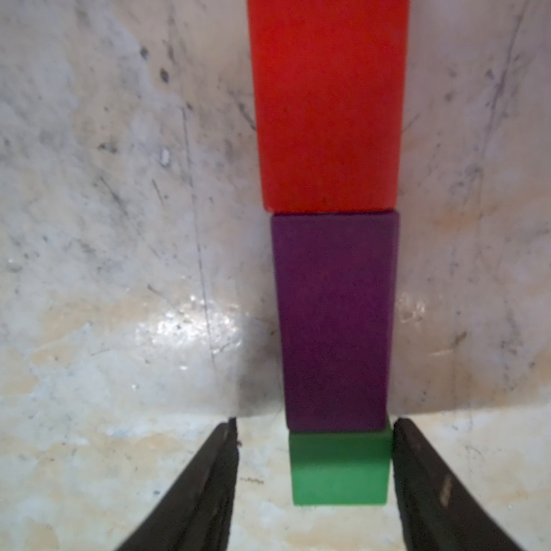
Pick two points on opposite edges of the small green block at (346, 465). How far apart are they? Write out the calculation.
Real size ~ 3.0 cm
Edges: (290, 469), (390, 463)
Size in the image = sqrt((390 - 290)**2 + (469 - 463)**2) = 100 px
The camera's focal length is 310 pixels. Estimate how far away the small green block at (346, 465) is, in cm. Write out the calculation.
Depth = focal length * real size / size in the image = 310 * 3.0 / 100 = 9.3 cm
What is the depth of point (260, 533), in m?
0.13
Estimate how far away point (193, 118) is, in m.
0.08
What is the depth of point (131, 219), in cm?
8.5
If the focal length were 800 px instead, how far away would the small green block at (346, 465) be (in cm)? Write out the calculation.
Depth = focal length * real size / size in the image = 800 * 3.0 / 100 = 24.0 cm
